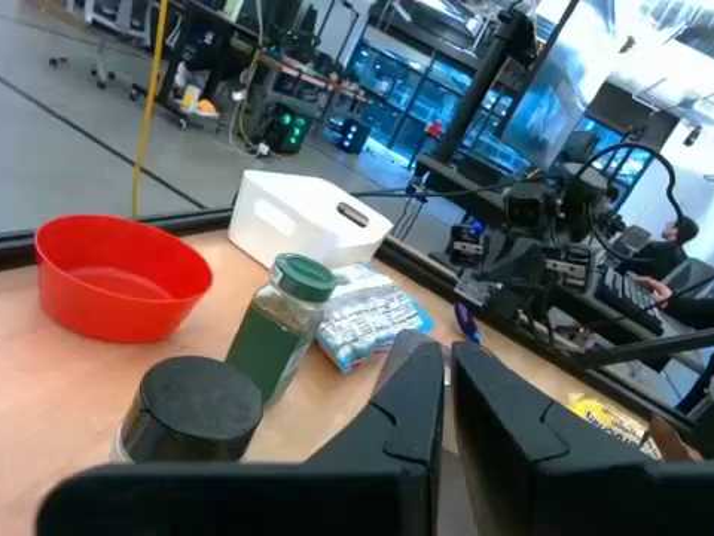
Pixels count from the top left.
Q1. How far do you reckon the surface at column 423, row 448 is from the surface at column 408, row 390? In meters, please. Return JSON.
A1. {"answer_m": 0.02}

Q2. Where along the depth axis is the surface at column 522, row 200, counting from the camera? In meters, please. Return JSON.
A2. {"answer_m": 0.56}

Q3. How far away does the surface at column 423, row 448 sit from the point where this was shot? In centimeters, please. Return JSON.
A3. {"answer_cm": 6}

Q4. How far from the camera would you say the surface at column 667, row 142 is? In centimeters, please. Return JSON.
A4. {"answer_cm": 441}

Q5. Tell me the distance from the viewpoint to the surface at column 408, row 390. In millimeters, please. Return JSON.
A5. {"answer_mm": 79}

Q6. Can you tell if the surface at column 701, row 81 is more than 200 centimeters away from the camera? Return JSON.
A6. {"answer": true}

